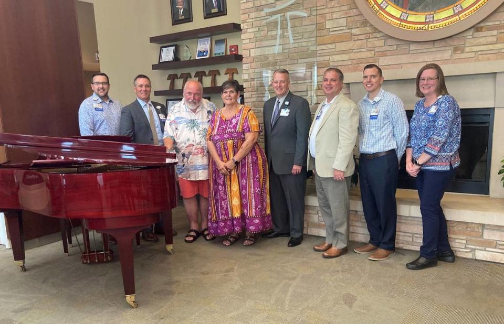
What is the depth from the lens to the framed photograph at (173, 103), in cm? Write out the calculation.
Opposite edges: (167, 111), (181, 98)
Actual size across the line of sight ~ 31.8 cm
Apparent size = sqrt((181 - 167)**2 + (111 - 98)**2) = 19 px
Focal length ~ 380 px
Distance = focal length * actual size / apparent size = 380 * 31.8 / 19 = 636.0 cm
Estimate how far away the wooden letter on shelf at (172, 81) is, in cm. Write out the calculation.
Opposite edges: (172, 73), (172, 89)
Actual size across the line of sight ~ 26.3 cm
Apparent size = 89 - 73 = 16 px
Distance = focal length * actual size / apparent size = 380 * 26.3 / 16 = 624.6 cm
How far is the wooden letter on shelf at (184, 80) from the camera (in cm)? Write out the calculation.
Opposite edges: (191, 75), (181, 89)
Actual size across the line of sight ~ 26.0 cm
Apparent size = sqrt((191 - 181)**2 + (89 - 75)**2) = 17 px
Distance = focal length * actual size / apparent size = 380 * 26.0 / 17 = 581.2 cm
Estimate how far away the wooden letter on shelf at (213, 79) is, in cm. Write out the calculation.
Opposite edges: (213, 69), (213, 86)
Actual size across the line of sight ~ 25.7 cm
Apparent size = 86 - 69 = 17 px
Distance = focal length * actual size / apparent size = 380 * 25.7 / 17 = 574.5 cm
